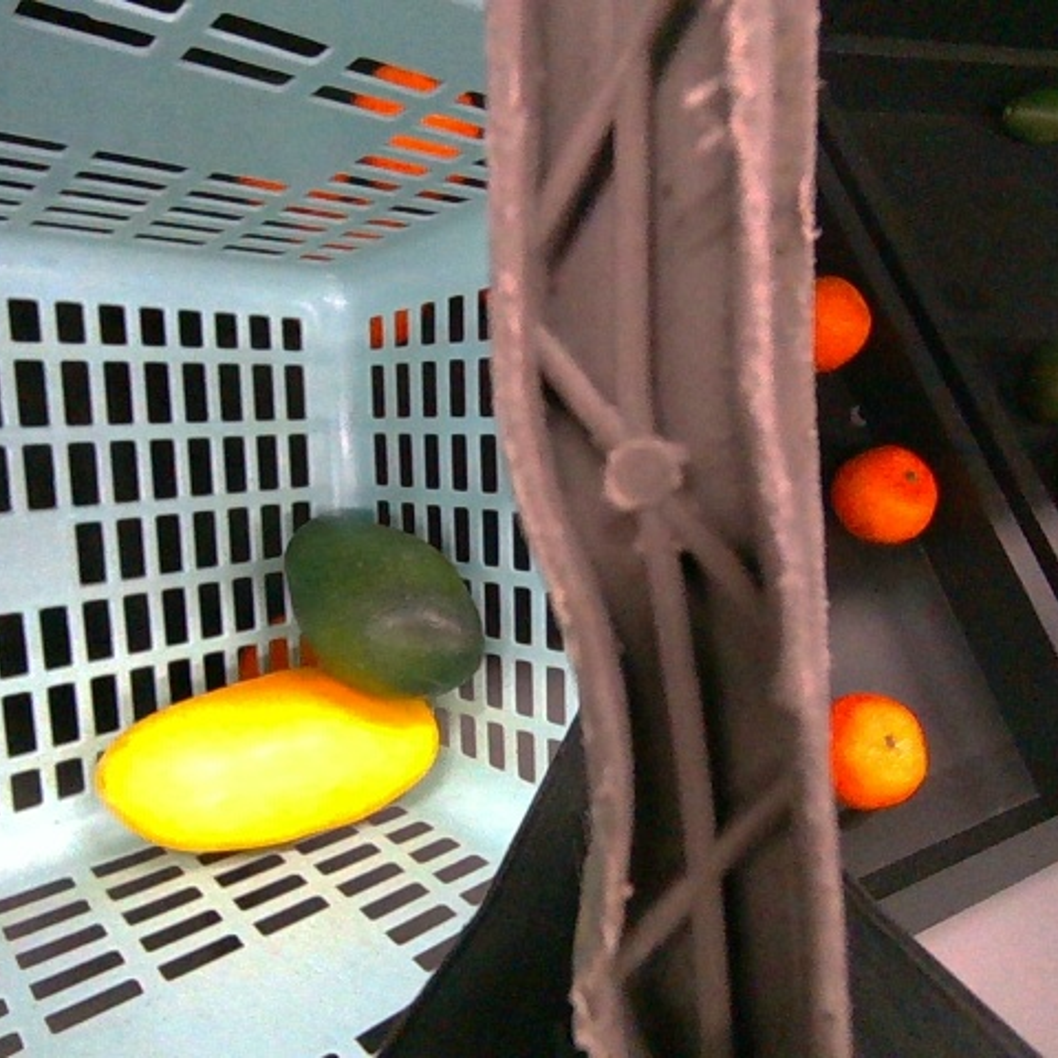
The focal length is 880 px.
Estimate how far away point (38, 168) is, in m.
0.216
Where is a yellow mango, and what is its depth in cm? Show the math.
Location: (289, 754)
Opposite edges: (111, 808), (431, 711)
Size in the image = √((431 - 111)² + (808 - 711)²) = 334 px
True size ≈ 10.8 cm
Depth = focal length · true size / size in the image = 880 · 10.8 / 334 = 28.5 cm
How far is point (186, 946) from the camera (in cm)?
25.4
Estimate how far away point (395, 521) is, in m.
0.336
